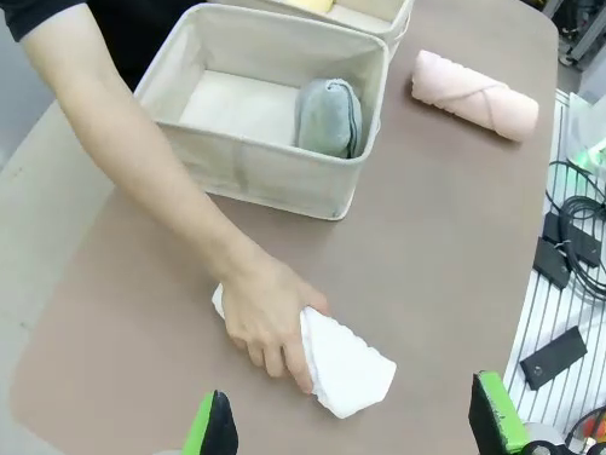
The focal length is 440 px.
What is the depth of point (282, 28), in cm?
54.4
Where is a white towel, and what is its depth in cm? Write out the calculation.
Location: (351, 375)
Opposite edges: (303, 343), (381, 401)
Size in the image = √((381 − 303)² + (401 − 343)²) = 97 px
Actual size ≈ 10.4 cm
Depth = focal length × actual size ÷ size in the image = 440 × 10.4 ÷ 97 = 47.2 cm
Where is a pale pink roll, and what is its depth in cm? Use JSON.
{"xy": [445, 85], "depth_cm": 61.1}
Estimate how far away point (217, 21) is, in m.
0.544
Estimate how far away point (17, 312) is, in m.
1.328
